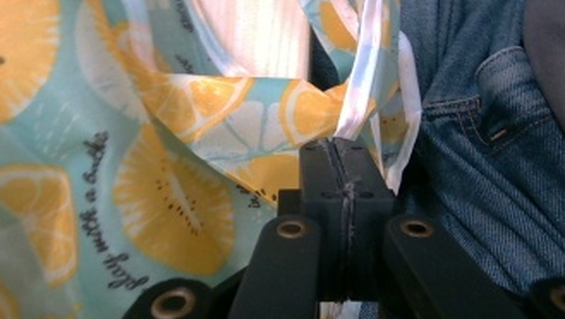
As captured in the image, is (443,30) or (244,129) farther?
(443,30)

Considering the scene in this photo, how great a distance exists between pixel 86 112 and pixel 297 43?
3.43 inches

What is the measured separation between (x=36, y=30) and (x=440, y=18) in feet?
0.66

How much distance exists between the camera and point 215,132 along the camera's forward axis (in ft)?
0.44

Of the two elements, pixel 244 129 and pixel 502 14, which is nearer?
pixel 244 129

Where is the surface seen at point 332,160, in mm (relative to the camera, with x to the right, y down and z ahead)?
(13, 0, 99)

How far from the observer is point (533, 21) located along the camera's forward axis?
0.16m

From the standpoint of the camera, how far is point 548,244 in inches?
6.55

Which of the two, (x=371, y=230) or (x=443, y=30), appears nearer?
(x=371, y=230)

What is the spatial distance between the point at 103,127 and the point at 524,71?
17.6 centimetres

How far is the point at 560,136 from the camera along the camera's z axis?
15.4cm

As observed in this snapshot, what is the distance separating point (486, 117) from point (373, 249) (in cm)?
13.9

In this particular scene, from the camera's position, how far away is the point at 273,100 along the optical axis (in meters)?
0.13

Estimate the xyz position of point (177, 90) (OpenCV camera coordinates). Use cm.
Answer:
(-3.8, -2.6, 13.8)

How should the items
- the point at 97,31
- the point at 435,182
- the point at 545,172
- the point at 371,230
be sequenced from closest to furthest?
the point at 371,230 < the point at 97,31 < the point at 545,172 < the point at 435,182

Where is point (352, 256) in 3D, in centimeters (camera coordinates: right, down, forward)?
(1.6, 2.2, 8.4)

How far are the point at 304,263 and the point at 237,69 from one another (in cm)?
11.7

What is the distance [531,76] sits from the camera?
16.1 cm

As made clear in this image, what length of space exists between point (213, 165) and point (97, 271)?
0.05 meters

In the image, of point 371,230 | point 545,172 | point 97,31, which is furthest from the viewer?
point 545,172

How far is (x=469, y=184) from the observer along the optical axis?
7.60 inches

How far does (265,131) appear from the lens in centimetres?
13.5

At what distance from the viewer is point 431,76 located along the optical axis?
22.1cm
